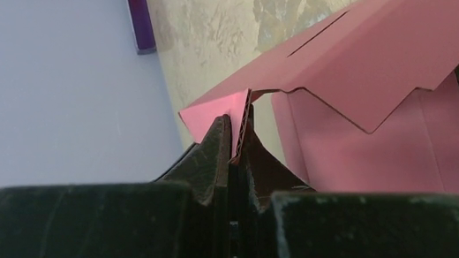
The lateral move that lines the hand up with the paper box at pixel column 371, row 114 is 1.6 inches right.
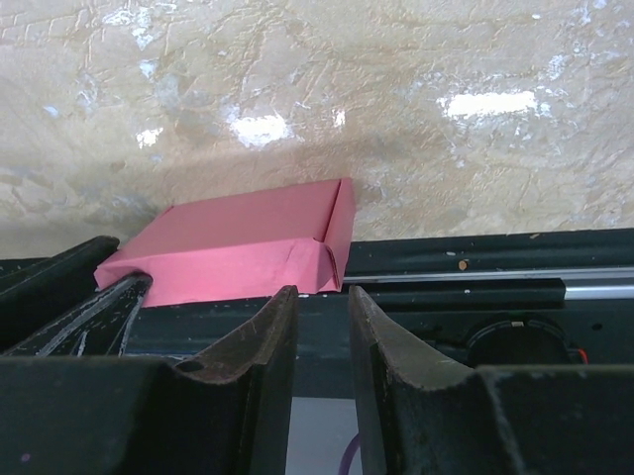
The lateral move that lines the hand up with the paper box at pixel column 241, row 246 is 1.4 inches left.
